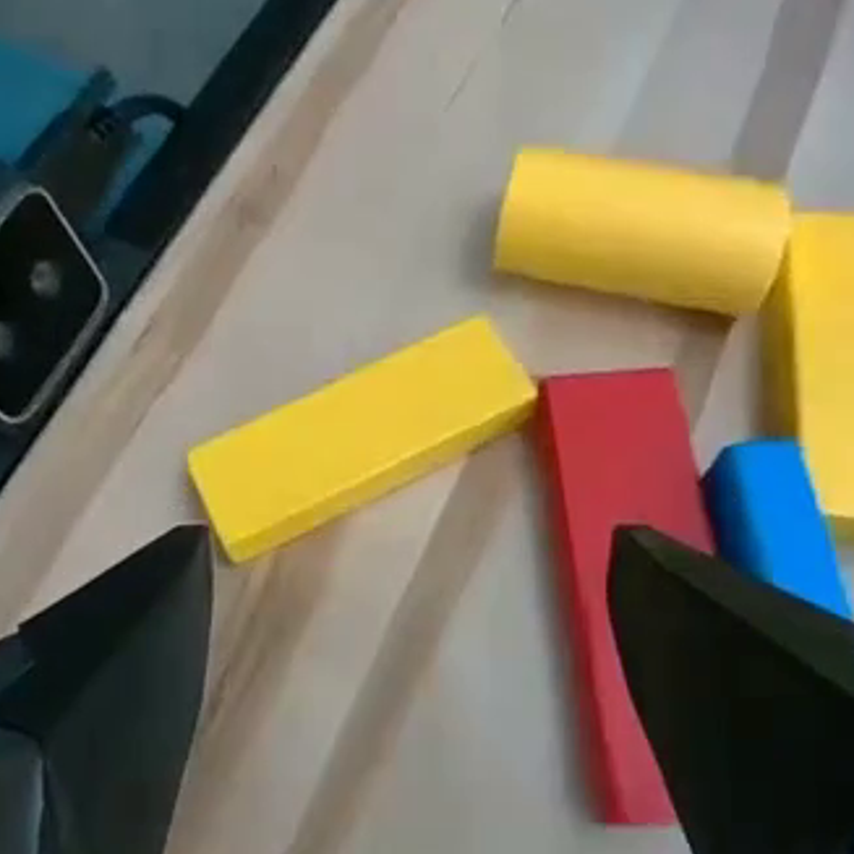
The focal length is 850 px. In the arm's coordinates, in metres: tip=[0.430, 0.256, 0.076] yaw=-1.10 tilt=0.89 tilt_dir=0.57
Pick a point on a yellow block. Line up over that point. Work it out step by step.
Yellow block: at (340, 445)
Spot straight below the gripper: (422, 690)
Error right in the picture ≈ -0.014 m
Error up in the picture ≈ 0.048 m
Picture right, in the arm's axes = (cos(yaw), sin(yaw)) = (cos(-1.10), sin(-1.10)) = (0.454, -0.891)
Picture up, in the arm's axes = (-sin(yaw), cos(yaw)) = (0.891, 0.454)
Move = error right × picture right + error up × picture up = -0.014 × (0.454, -0.891) + 0.048 × (0.891, 0.454) = (0.036, 0.034) m
Target = tip + move = (0.430, 0.256) + (0.036, 0.034) = (0.466, 0.290) m
Distance to move = √(0.036² + 0.034²) = 0.050 m
Lined up already (within 0.02 m)? 0.050 ≥ 0.02, so no
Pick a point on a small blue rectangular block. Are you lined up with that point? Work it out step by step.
Small blue rectangular block: at (758, 484)
Spot straight below the gripper: (422, 690)
Error right in the picture ≈ 0.066 m
Error up in the picture ≈ 0.030 m
Picture right, in the arm's axes = (cos(yaw), sin(yaw)) = (cos(-1.10), sin(-1.10)) = (0.454, -0.891)
Picture up, in the arm's axes = (-sin(yaw), cos(yaw)) = (0.891, 0.454)
Move = error right × picture right + error up × picture up = 0.066 × (0.454, -0.891) + 0.030 × (0.891, 0.454) = (0.057, -0.045) m
Target = tip + move = (0.430, 0.256) + (0.057, -0.045) = (0.487, 0.211) m
Distance to move = √(0.057² + (-0.045)²) = 0.073 m
Lined up (within 0.02 m)? 0.073 ≥ 0.02, so no
